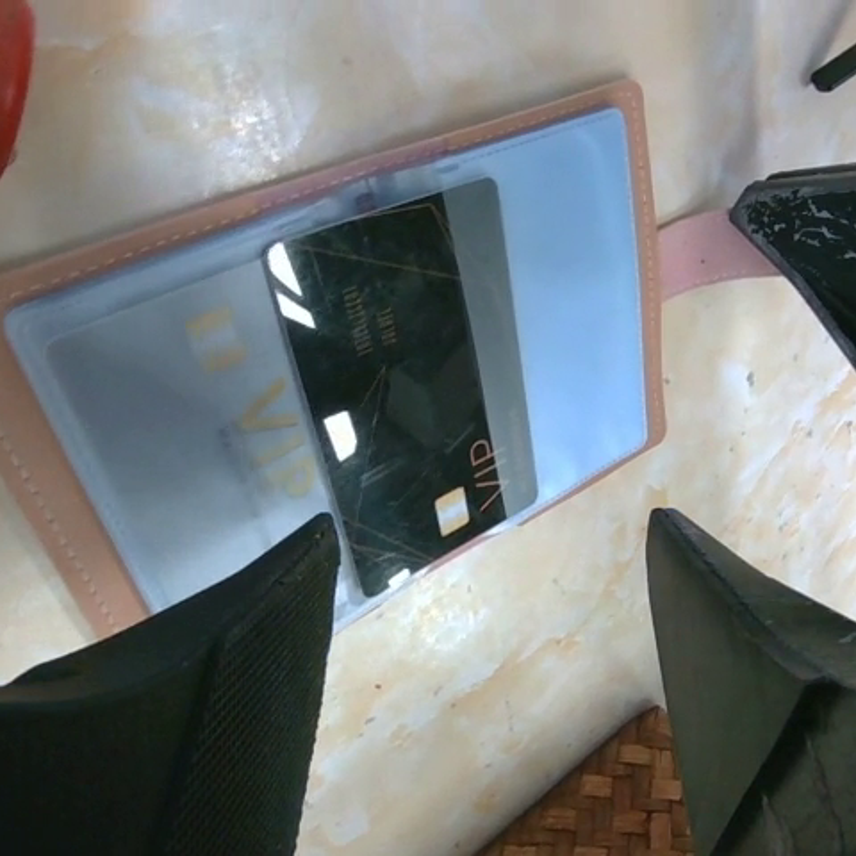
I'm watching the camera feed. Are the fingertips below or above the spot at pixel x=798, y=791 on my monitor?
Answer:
Above
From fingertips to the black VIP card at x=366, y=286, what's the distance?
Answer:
5.5cm
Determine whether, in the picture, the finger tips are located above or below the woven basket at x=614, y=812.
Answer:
Above
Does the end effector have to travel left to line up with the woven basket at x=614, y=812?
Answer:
No
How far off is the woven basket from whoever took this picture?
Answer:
26.9cm
